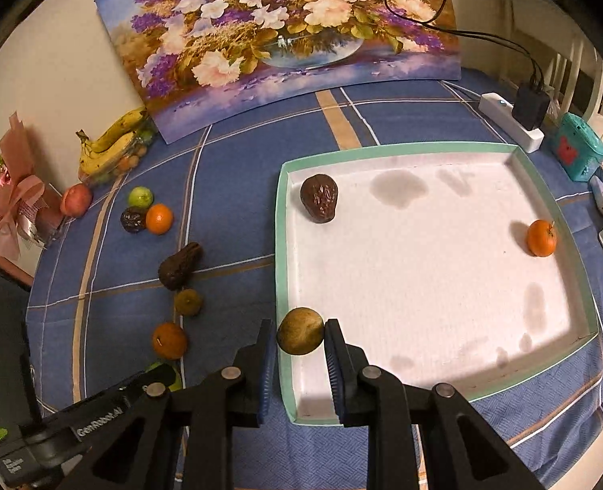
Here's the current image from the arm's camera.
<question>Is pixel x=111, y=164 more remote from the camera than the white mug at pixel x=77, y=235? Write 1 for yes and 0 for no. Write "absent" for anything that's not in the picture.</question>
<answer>absent</answer>
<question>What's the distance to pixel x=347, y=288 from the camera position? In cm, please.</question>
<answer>19.1 centimetres</answer>
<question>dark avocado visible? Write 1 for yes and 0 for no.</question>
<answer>1</answer>
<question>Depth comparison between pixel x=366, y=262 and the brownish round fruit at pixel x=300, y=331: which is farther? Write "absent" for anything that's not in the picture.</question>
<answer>Pixel x=366, y=262</answer>
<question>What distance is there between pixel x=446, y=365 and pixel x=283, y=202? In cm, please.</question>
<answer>19.2 centimetres</answer>
